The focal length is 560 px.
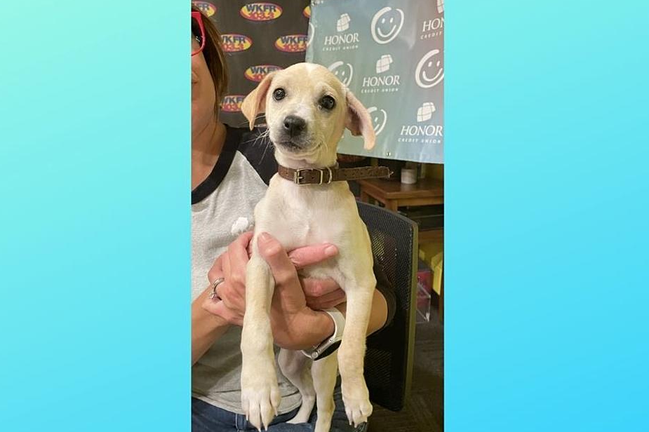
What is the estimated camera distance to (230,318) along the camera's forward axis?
0.84m

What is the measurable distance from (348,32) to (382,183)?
0.25m

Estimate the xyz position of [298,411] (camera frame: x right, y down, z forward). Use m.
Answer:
(-0.04, 0.31, 0.88)

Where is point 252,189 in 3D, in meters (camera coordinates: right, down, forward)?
(-0.11, -0.04, 0.87)

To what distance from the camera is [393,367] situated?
956 millimetres

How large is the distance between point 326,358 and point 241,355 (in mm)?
131

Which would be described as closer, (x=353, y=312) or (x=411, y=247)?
(x=353, y=312)

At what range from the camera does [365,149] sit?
0.81m

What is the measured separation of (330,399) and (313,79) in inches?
19.0

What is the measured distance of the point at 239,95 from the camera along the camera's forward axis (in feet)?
2.71

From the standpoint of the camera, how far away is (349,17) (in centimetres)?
89

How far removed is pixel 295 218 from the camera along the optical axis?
0.82m

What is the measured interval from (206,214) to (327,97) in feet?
0.85

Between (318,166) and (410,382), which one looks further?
(410,382)

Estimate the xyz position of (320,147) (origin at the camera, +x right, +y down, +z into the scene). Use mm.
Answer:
(-5, -94, 770)

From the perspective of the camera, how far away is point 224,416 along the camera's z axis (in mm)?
854

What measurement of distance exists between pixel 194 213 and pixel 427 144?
39 cm

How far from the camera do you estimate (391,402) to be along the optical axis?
3.03 feet

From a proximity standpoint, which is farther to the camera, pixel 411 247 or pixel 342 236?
pixel 411 247

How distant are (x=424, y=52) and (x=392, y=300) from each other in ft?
1.38

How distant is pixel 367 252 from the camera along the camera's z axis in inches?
34.2
